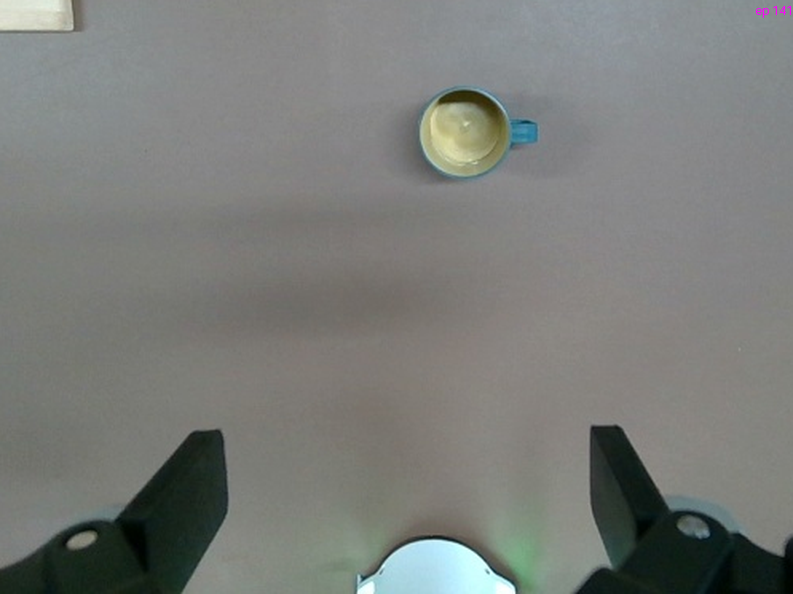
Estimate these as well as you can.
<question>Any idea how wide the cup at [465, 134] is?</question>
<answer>90 millimetres</answer>
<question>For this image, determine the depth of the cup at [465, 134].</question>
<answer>619 millimetres</answer>
